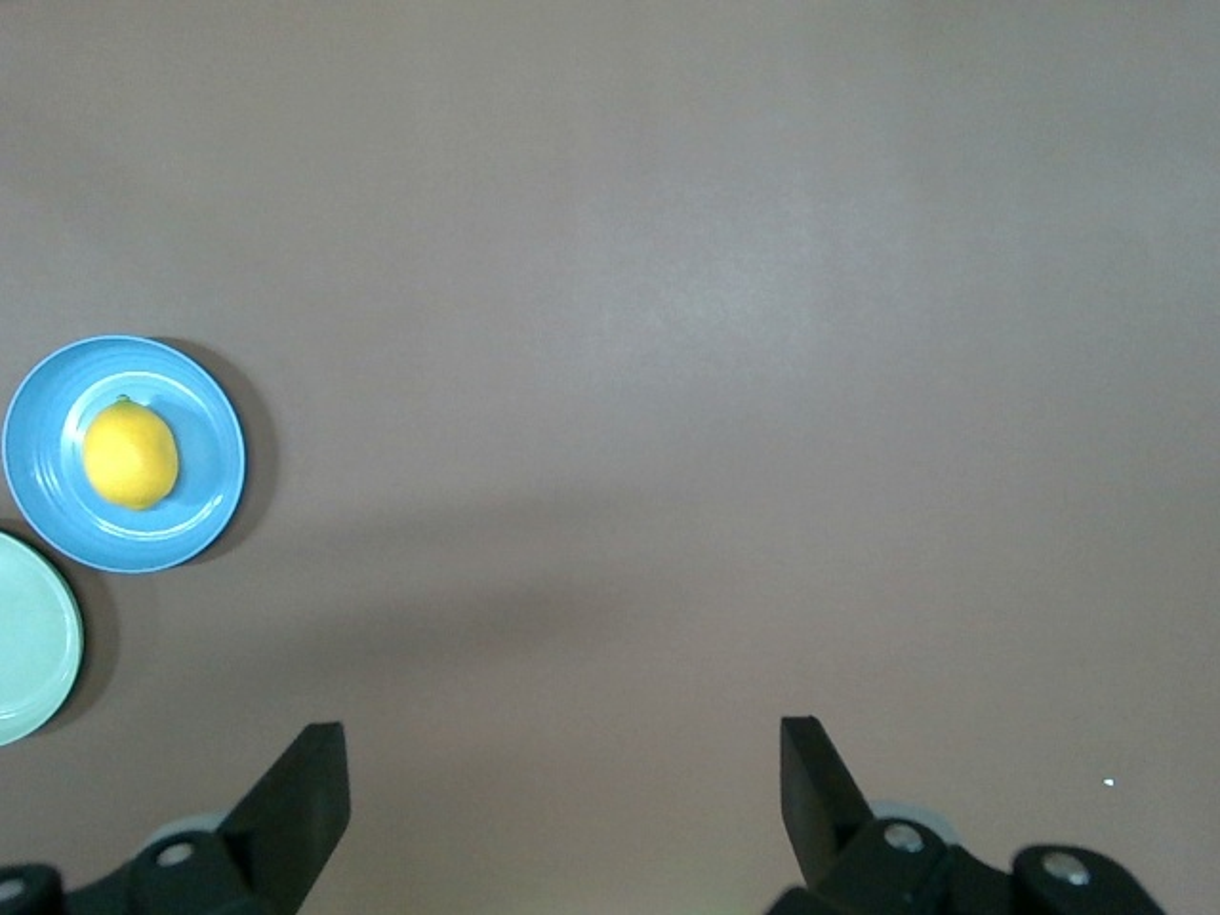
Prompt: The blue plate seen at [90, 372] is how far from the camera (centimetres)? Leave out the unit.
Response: 60.5

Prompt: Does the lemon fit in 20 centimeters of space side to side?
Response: yes

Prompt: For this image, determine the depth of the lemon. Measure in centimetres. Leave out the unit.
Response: 56.9

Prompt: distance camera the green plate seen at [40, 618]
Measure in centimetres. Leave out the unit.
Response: 63.1

